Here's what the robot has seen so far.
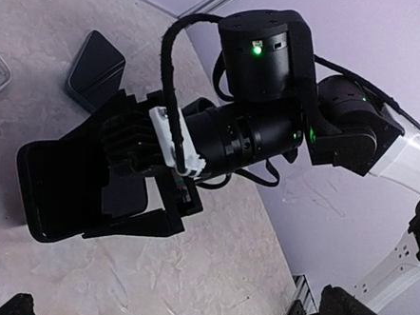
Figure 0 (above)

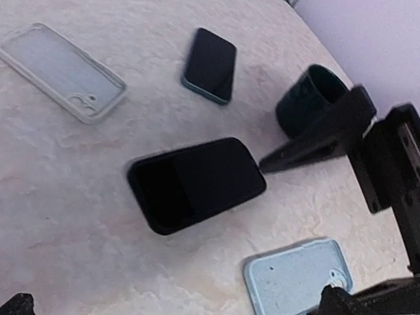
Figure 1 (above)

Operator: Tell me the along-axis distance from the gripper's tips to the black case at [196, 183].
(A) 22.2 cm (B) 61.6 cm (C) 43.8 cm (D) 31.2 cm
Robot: (A) 22.2 cm
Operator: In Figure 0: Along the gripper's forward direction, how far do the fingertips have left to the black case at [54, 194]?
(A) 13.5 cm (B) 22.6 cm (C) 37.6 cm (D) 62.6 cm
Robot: (A) 13.5 cm
